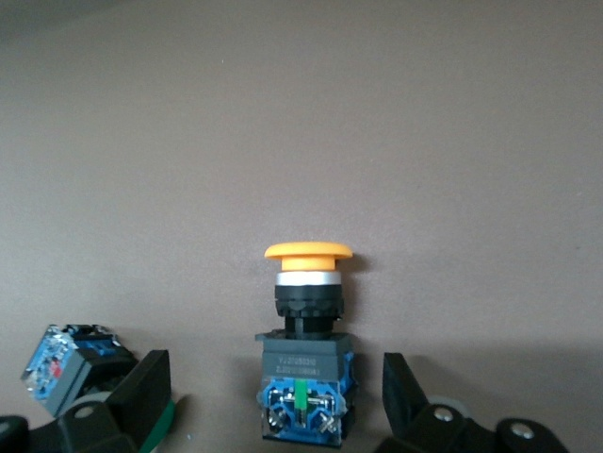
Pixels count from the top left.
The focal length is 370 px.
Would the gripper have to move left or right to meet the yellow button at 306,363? Right.
